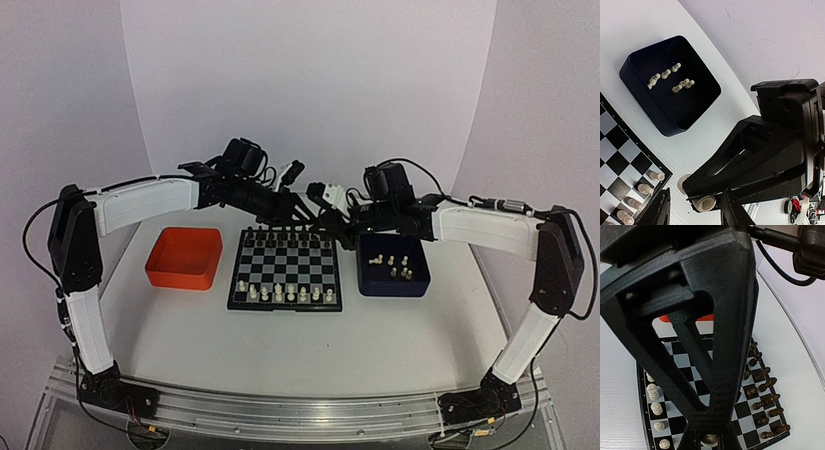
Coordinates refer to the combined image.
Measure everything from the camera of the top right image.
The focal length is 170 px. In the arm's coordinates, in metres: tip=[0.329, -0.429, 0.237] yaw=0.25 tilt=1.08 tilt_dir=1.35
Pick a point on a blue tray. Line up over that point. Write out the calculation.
Blue tray: at (648, 101)
Where the gripper would land: (695, 197)
Error right in the picture ≈ 0.035 m, ignoring height (the point only appears left of the landing spot because of the viewpoint)
Error up in the picture ≈ 0.156 m
Picture right, in the arm's axes = (cos(yaw), sin(yaw)) = (cos(0.25), sin(0.25)) = (0.969, 0.247)
Picture up, in the arm's axes = (-sin(yaw), cos(yaw)) = (-0.247, 0.969)
Move = error right × picture right + error up × picture up = 0.035 × (0.969, 0.247) + 0.156 × (-0.247, 0.969) = (-0.005, 0.160) m
Target = tip + move = (0.329, -0.429) + (-0.005, 0.160) = (0.324, -0.269) m
Length of the move = √((-0.005)² + 0.160²) = 0.160 m
Lined up before moving (within 0.02 m)? 0.160 ≥ 0.02, so no
